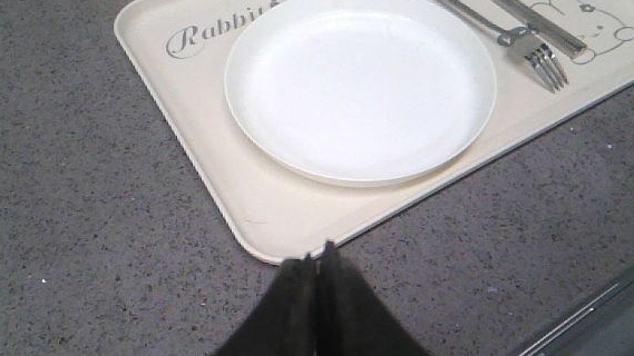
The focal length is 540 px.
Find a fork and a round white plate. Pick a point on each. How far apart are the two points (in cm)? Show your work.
Fork: at (524, 45), depth ≈ 39.8 cm
Round white plate: at (360, 86), depth ≈ 38.7 cm
Difference across the image ≈ 12.3 cm
Depth difference = 39.8 − 38.7 = 1.1 cm
Straight-line distance = √(difference across the image² + depth difference²) = √(12.3² + 1.1²) = 12.3 cm
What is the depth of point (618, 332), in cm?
28.7
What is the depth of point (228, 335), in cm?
29.6
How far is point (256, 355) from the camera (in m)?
0.079
